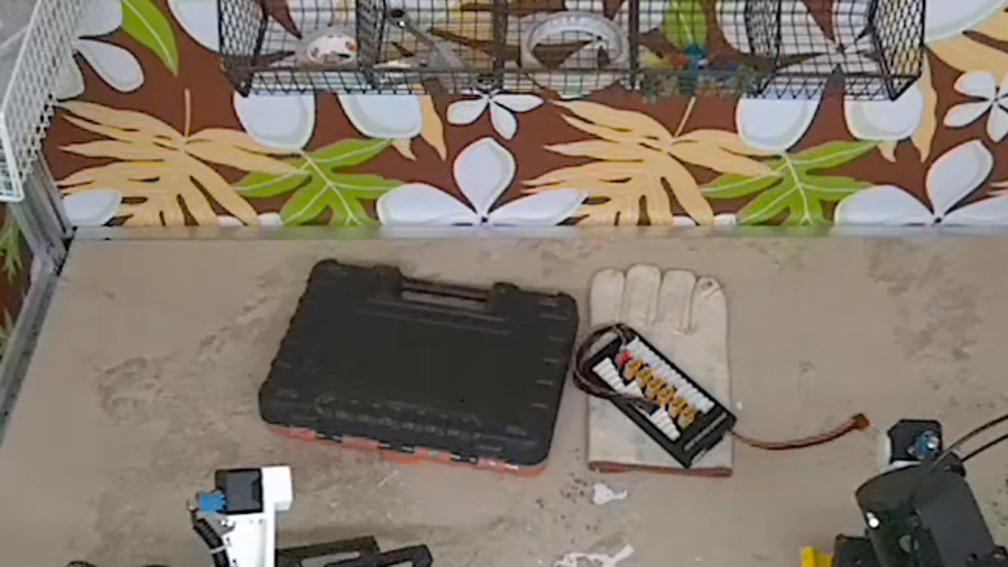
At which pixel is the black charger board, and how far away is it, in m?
(620, 366), 1.068 m
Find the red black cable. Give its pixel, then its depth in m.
(862, 419), 1.071 m
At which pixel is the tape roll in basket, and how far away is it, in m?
(566, 36), 1.001 m
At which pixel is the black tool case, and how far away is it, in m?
(368, 360), 1.057 m
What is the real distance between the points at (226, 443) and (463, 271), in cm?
30.0
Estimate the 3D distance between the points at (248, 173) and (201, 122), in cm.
7.4
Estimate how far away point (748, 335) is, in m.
1.145
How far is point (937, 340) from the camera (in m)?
1.144
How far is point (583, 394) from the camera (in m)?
1.073
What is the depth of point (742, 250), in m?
1.219
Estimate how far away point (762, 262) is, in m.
1.209
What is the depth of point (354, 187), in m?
1.227
